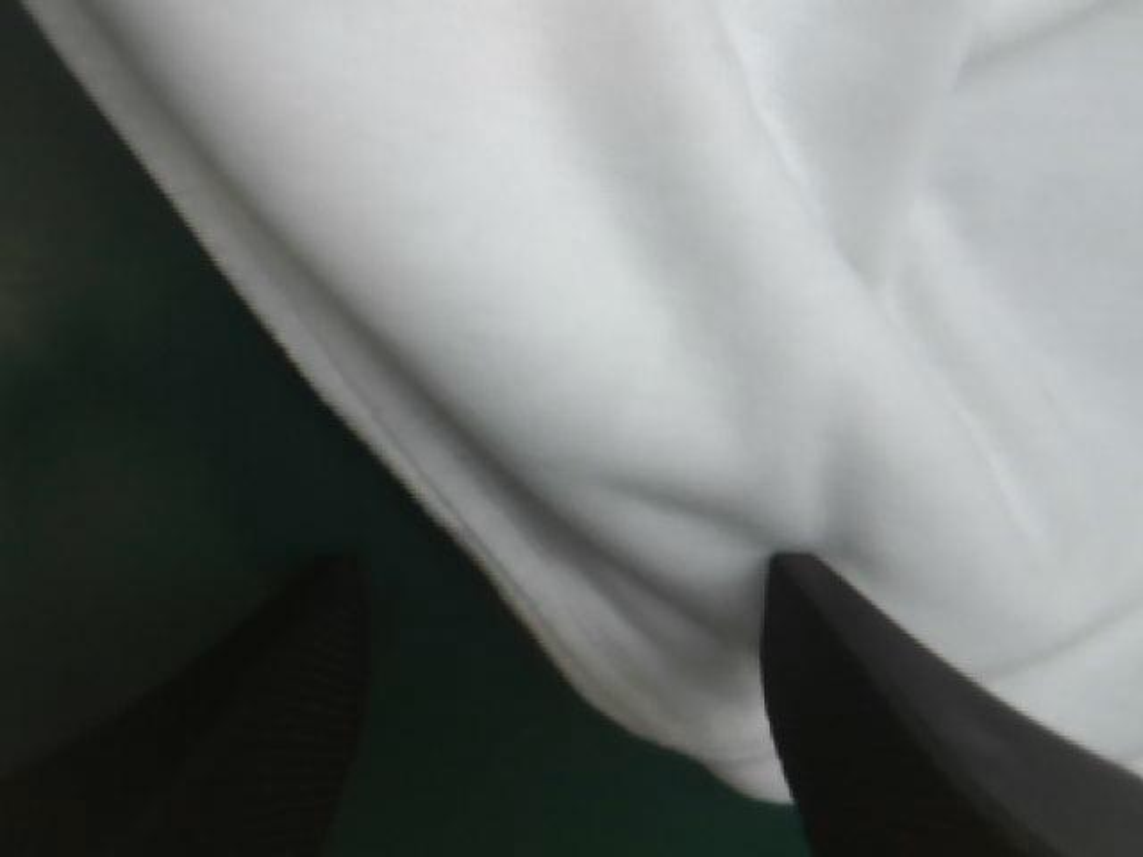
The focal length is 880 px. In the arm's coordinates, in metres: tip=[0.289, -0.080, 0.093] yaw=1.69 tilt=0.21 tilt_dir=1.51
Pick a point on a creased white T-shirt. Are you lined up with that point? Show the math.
Creased white T-shirt: pixel (684, 290)
Spot straight below the gripper: (572, 605)
Error right in the picture ≈ 0.014 m
Error up in the picture ≈ 0.045 m
Picture right, in the arm's axes = (cos(yaw), sin(yaw)) = (cos(1.69), sin(1.69)) = (-0.119, 0.993)
Picture up, in the arm's axes = (-sin(yaw), cos(yaw)) = (-0.993, -0.119)
Move = error right × picture right + error up × picture up = 0.014 × (-0.119, 0.993) + 0.045 × (-0.993, -0.119) = (-0.046, 0.009) m
Goal = tip + move = (0.289, -0.080) + (-0.046, 0.009) = (0.243, -0.071) m
Distance to move = √((-0.046)² + 0.009²) = 0.047 m
Lined up (within 0.02 m)? 0.047 ≥ 0.02, so no
